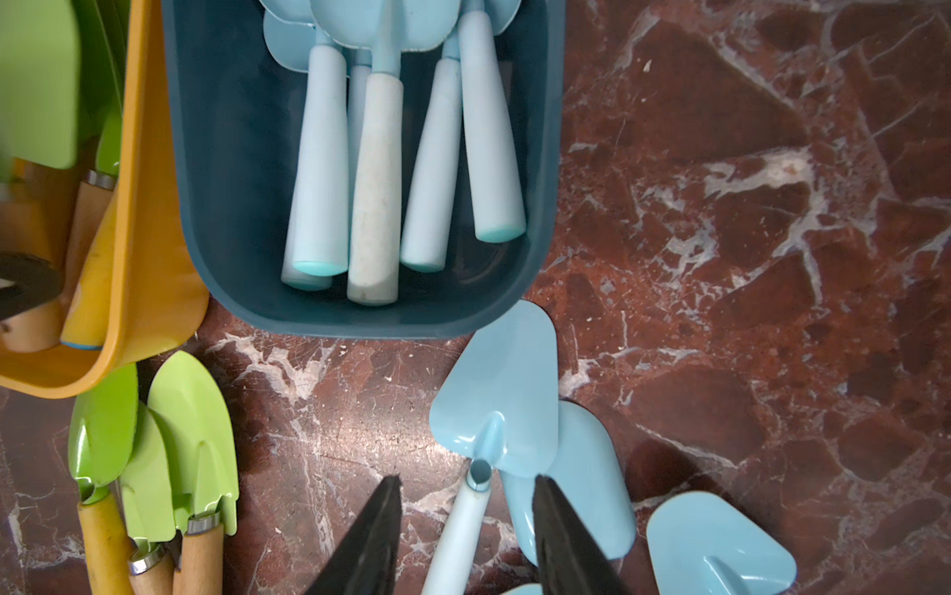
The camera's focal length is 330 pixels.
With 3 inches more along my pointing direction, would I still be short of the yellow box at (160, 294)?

yes

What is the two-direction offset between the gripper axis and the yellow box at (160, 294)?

7 inches left and 0 inches up

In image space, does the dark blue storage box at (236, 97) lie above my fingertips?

yes

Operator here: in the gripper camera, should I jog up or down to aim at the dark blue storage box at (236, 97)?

up

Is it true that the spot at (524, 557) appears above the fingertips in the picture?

no

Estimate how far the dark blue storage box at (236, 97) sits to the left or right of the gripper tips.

5 inches left

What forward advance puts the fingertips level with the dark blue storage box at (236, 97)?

5 inches

